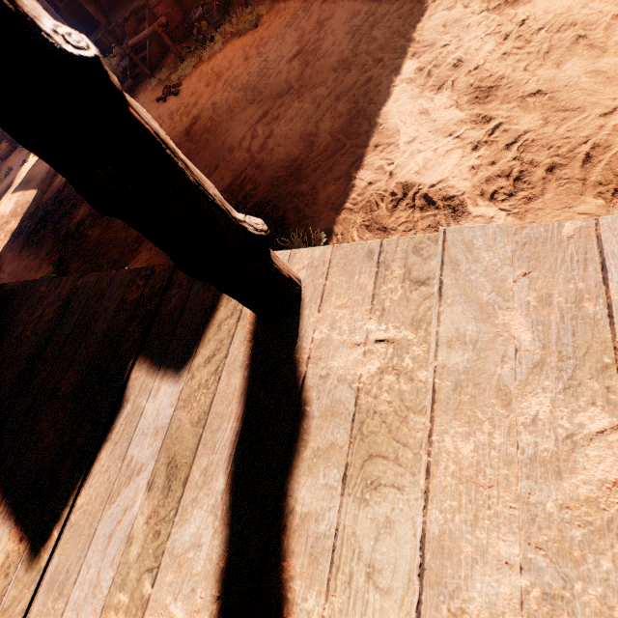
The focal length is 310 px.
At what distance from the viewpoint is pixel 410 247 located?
1342mm

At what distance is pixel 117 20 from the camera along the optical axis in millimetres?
9984

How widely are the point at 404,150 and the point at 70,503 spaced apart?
3.62 metres

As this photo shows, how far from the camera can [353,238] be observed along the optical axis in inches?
109

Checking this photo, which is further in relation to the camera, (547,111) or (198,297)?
(547,111)

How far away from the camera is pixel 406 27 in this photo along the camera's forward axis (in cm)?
385

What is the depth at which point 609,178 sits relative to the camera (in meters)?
2.00

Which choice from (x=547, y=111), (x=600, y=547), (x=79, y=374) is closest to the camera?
(x=600, y=547)

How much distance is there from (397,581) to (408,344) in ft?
2.36

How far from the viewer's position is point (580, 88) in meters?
2.37

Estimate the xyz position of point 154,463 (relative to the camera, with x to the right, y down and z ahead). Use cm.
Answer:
(-76, 76, 151)

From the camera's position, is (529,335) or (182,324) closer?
(529,335)

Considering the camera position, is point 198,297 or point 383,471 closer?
point 383,471

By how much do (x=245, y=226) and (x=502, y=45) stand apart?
3.54m

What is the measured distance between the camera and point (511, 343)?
102 centimetres

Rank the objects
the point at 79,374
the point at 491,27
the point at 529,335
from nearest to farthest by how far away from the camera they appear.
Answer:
the point at 529,335 < the point at 79,374 < the point at 491,27

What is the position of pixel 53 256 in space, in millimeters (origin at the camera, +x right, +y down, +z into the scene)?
(-5305, -1093, 6418)

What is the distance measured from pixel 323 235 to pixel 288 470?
225 centimetres

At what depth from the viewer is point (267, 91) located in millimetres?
4965

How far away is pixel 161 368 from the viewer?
1800 mm

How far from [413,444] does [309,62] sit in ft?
18.4

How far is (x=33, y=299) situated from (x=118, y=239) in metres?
2.33

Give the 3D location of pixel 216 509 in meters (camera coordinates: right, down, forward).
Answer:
(-0.37, 0.81, 1.25)
